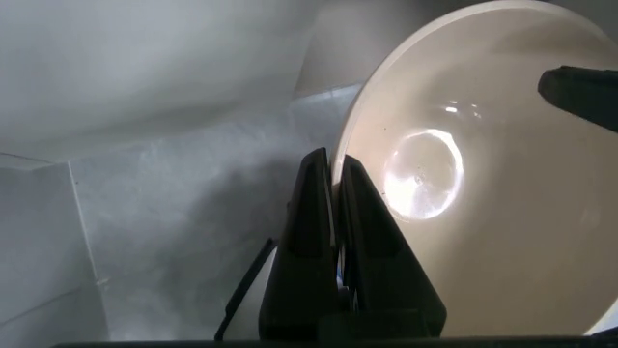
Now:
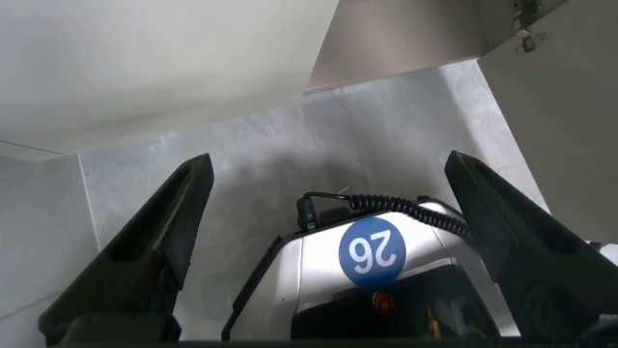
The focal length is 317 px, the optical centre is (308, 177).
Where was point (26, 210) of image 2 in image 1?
[16, 220]
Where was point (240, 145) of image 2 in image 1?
[232, 150]
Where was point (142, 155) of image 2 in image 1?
[133, 162]
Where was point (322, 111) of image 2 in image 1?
[311, 115]
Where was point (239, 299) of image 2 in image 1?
[232, 301]
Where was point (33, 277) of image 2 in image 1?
[24, 288]
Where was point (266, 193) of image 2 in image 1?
[259, 197]
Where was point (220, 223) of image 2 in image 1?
[213, 228]
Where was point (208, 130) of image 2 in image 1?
[198, 136]
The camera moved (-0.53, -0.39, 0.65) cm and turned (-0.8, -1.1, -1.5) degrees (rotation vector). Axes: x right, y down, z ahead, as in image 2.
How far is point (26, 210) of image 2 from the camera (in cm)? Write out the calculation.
Match in image 1: (16, 220)
Lens distortion: small
With the camera's turn undone = (16, 220) rotated by (0.8, 1.1, 1.5) degrees = (27, 207)
Parallax in y = 207 - 210 = -3 px, too small to triangulate
Estimated depth ~ 46.5 cm
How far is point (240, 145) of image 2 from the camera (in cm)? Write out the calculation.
Match in image 1: (232, 150)
Lens distortion: small
With the camera's turn undone = (232, 150) rotated by (0.8, 1.1, 1.5) degrees = (239, 144)
Parallax in x = 239 - 240 = -1 px, too small to triangulate
Estimated depth ~ 66.0 cm
